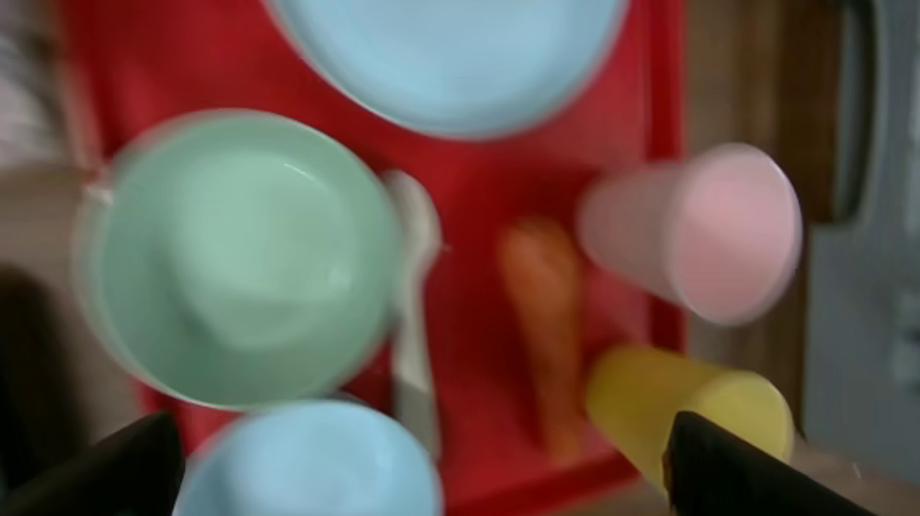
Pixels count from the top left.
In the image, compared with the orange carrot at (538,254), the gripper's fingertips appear lower.
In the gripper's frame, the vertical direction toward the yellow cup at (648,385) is down.
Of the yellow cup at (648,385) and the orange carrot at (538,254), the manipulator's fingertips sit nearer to the orange carrot.
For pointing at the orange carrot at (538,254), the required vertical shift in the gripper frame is down.
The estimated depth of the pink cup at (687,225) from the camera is 0.226 meters.
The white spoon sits 0.188 meters from the gripper's fingertips.
